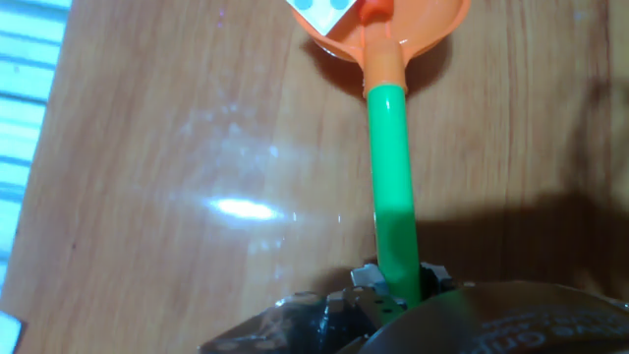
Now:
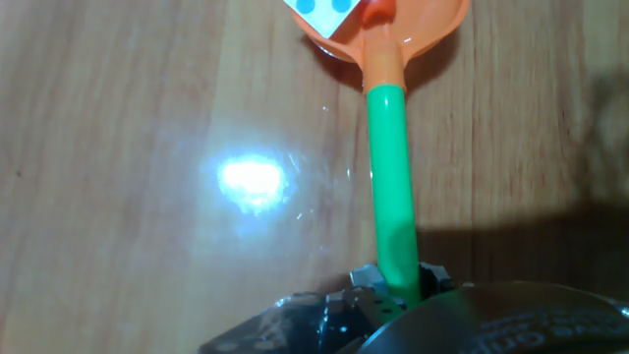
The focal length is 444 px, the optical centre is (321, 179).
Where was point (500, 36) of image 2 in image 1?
[534, 144]
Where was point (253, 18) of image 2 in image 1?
[304, 111]
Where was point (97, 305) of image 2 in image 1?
out of view
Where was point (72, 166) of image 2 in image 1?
[126, 243]
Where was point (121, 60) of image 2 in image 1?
[178, 144]
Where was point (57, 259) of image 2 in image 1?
[107, 332]
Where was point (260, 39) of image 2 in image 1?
[311, 132]
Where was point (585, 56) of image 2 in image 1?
[610, 168]
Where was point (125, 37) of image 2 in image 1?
[183, 122]
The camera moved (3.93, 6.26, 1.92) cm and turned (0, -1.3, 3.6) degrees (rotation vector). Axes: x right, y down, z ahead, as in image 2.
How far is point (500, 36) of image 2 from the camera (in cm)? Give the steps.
Same point in image 1: (534, 144)
Lens distortion: small
Corrected for the turn = (534, 144) rotated by (0, 1.3, -3.6) degrees = (544, 130)
Parallax in y = 130 − 36 = 94 px
Pixels from centre = 130 − 179 = -49 px
Depth = (focal length × move down − pixels from centre × move ahead) ÷ parallax = (444 × 6.26 − (-49) × 1.92) ÷ 94 = (2779.44 − (-94.08)) ÷ 94 = 2873.52 ÷ 94 = 30.6 cm
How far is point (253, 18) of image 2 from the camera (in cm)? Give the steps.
Same point in image 1: (304, 111)
Lens distortion: small
Corrected for the turn = (304, 111) rotated by (0, 1.3, -3.6) degrees = (310, 112)
Parallax in y = 112 − 18 = 94 px
Pixels from centre = 112 − 179 = -67 px
Depth = (focal length × move down − pixels from centre × move ahead) ÷ parallax = (444 × 6.26 − (-67) × 1.92) ÷ 94 = (2779.44 − (-128.64)) ÷ 94 = 2908.08 ÷ 94 = 30.9 cm
